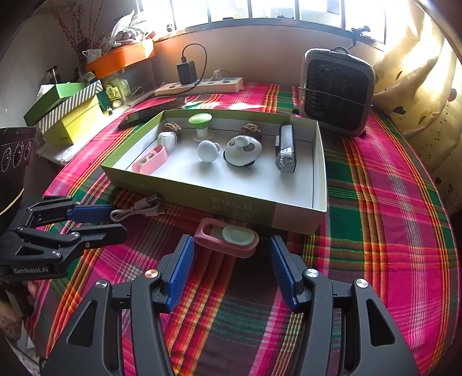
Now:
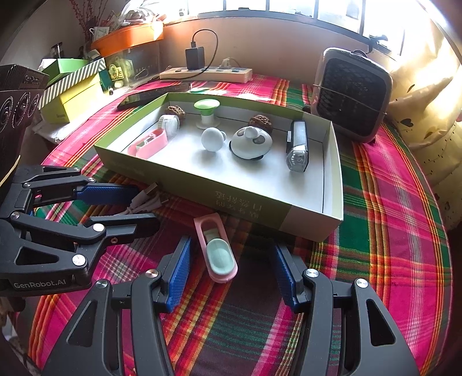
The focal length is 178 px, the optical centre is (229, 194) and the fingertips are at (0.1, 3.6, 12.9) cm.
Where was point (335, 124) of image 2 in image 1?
[322, 123]
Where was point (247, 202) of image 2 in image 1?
[239, 204]
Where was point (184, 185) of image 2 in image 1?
[184, 194]
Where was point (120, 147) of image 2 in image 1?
[125, 166]
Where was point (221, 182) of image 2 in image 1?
[216, 189]
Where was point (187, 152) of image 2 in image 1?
[186, 164]
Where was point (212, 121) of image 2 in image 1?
[206, 133]
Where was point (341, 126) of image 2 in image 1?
[329, 124]
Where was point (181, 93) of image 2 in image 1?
[176, 109]
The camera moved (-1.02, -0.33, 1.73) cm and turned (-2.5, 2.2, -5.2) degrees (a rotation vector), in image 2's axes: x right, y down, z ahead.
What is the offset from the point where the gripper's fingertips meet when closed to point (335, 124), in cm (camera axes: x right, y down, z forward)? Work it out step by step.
In image 1: (322, 123)
Lens distortion: too large to triangulate
Depth by eye ≈ 21.7 cm
Right of the camera ≈ 15.7 cm
Down from the camera ≈ -10.3 cm
From the fingertips = (right, down, depth) - fingertips = (15.7, -10.3, 21.7) - (0.1, 3.6, 12.9) = (15.6, -13.9, 8.8) cm
Would the fingertips close on that exact spot? no
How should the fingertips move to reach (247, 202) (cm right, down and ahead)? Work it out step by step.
In image 1: (239, 204)
Lens distortion: small
Corrected for the turn = (239, 204) rotated by (2.5, -2.2, 5.2) degrees = (232, 197)
Disparity in x = 232 - 247 = -15 px
Pixels from centre = 232 - 229 = 3 px
Depth = (focal length * move right - pixels from centre * move ahead) / disparity = (178 * (-1.02) - 3 * 1.73) / (-15) = (-181.56 - 5.19) / (-15) = -186.75 / (-15) = 12.4 cm
Right of the camera = (x - centre x) * depth / focal length = (247 - 229) * 12.4 / 178 = 1.3 cm
Down from the camera = (y - centre y) * depth / focal length = (202 - 194) * 12.4 / 178 = 0.6 cm
From the fingertips = (right, down, depth) - fingertips = (1.3, 0.6, 12.4) - (0.1, 3.6, 12.9) = (1.2, -3.0, -0.5) cm
Would the fingertips close on that exact spot? no
